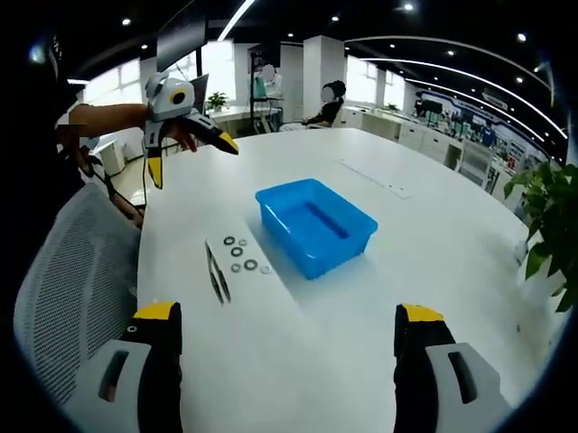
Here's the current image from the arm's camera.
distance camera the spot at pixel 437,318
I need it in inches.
2.7 inches.
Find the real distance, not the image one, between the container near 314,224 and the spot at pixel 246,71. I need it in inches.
177.0 inches.
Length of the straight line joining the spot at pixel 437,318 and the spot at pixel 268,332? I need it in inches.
6.6 inches.
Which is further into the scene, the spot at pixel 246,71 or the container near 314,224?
The spot at pixel 246,71.
